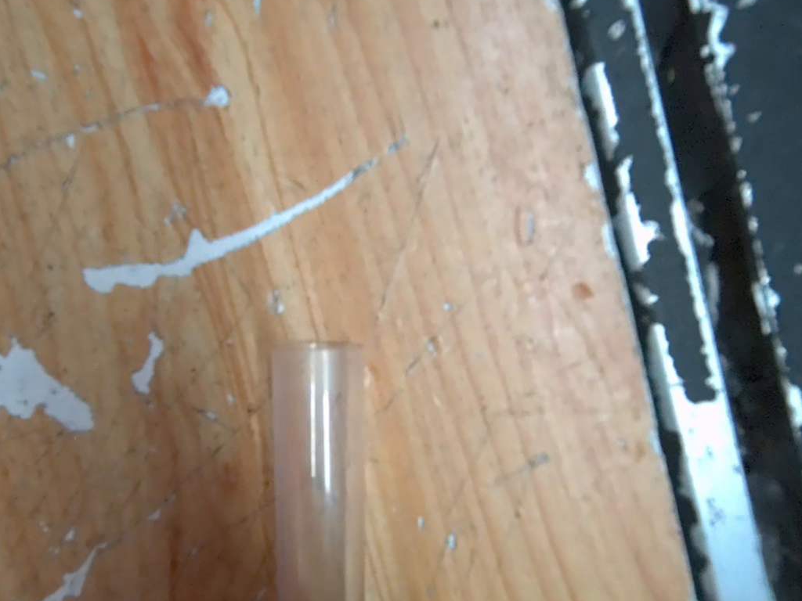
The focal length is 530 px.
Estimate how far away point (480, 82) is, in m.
0.086
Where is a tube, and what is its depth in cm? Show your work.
Location: (301, 473)
Edge pixels: (278, 598), (362, 598)
Span in the image = 362 − 278 = 84 px
Actual span ≈ 1.5 cm
Distance = focal length × actual span ÷ span in the image = 530 × 1.5 ÷ 84 = 9.5 cm
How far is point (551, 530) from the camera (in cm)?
9.2
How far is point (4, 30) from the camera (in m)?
0.091
